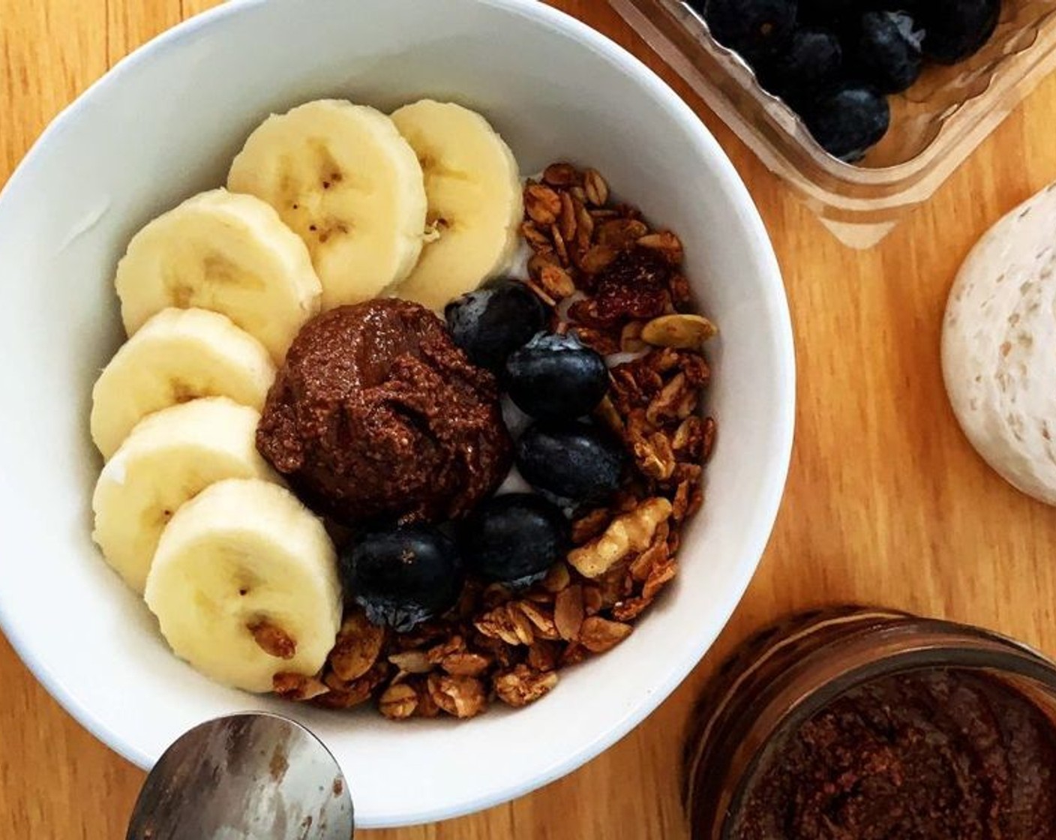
How far does the dried cranberry lie from the point of view of this shot?
[a] 5.8 centimetres
[b] 10.3 centimetres
[c] 18.3 centimetres
[d] 32.7 centimetres
d
Estimate how far the dried cranberry at (628,289) lies from the blueberry at (403,575) in the physical scene.
[a] 13.4 centimetres
[b] 9.0 centimetres
[c] 6.1 centimetres
c
From where this photo was taken, how far away is the banana slice at (339,193)?
[a] 61.4 centimetres
[b] 32.5 centimetres
b
Estimate how far from the lens the spot at (607,270) is.
[a] 33.0 centimetres
[b] 55.7 centimetres
a
